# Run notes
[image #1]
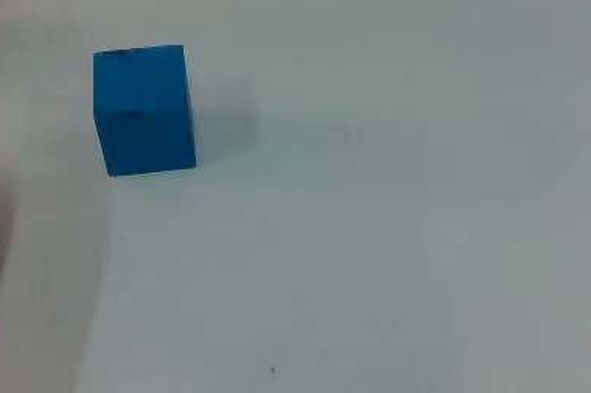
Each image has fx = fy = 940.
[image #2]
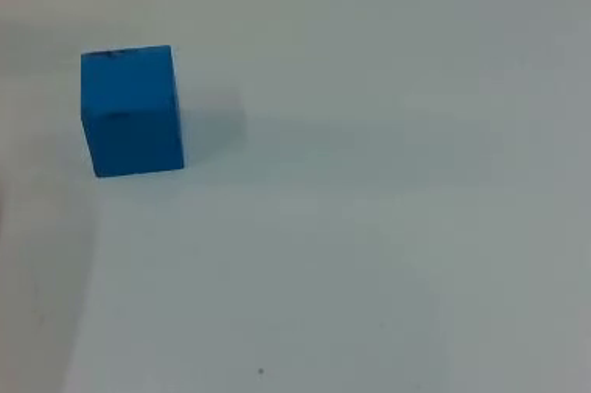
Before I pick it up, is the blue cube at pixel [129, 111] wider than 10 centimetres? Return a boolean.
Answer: False
